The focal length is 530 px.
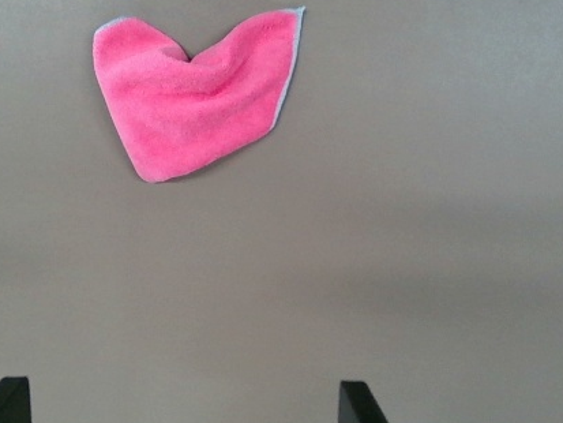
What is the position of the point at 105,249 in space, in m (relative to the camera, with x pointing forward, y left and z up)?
(0.576, 0.197, -0.042)

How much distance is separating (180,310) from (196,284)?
0.04 m

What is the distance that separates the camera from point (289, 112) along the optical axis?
0.56m

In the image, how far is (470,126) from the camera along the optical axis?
0.58m

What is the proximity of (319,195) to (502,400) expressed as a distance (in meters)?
0.34

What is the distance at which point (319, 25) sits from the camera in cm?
54.0

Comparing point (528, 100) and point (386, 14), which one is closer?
point (386, 14)

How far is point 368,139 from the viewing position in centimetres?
57.4

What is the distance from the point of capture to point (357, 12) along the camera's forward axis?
1.772 ft

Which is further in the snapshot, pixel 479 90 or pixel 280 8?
pixel 479 90

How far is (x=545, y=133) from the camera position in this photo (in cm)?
59.0

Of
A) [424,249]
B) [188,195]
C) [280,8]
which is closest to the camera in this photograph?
[280,8]

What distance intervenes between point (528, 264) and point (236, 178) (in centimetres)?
34.4

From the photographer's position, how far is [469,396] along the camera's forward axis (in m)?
0.66

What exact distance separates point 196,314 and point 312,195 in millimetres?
190

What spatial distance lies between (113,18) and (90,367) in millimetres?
398

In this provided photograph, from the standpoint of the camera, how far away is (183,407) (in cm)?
63.4

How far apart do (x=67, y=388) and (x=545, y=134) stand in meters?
0.61

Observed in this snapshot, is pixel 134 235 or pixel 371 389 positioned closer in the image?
pixel 134 235

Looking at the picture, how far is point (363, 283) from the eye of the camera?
614 mm

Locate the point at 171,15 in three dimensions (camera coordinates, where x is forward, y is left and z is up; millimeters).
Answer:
(523, 112, 199)

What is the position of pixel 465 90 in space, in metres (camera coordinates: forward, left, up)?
(0.570, -0.191, 0.126)

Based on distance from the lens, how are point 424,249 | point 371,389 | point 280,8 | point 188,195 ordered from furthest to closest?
point 371,389 > point 424,249 > point 188,195 > point 280,8
